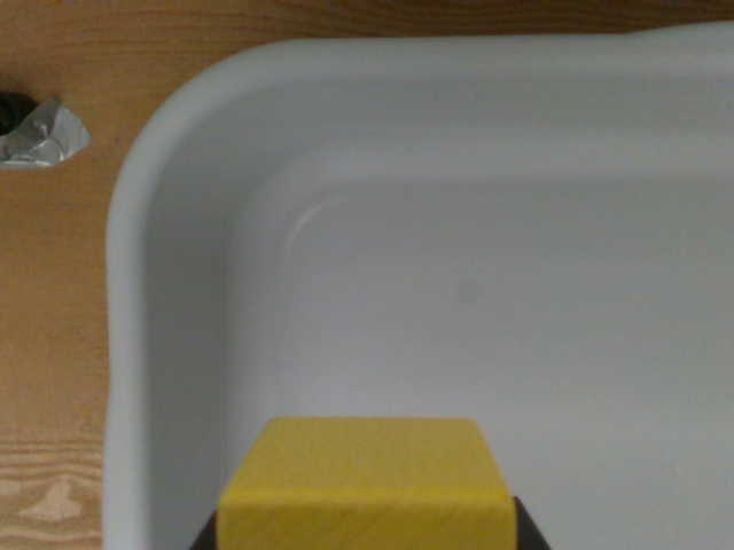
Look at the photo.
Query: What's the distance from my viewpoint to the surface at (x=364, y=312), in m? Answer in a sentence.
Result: The z-distance from the camera to the surface at (x=364, y=312) is 0.419 m.
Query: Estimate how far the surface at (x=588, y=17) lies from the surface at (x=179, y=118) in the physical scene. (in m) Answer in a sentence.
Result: Between the surface at (x=179, y=118) and the surface at (x=588, y=17), the distance is 0.246 m.
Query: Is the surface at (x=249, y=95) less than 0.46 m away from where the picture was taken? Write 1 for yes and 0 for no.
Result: 1
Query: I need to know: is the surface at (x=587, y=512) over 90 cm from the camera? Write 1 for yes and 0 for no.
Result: 0
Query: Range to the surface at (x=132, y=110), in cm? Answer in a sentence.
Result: The distance from the camera to the surface at (x=132, y=110) is 43.1 cm.
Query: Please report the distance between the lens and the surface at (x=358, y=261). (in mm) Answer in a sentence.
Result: In camera coordinates, the surface at (x=358, y=261) has a depth of 416 mm.
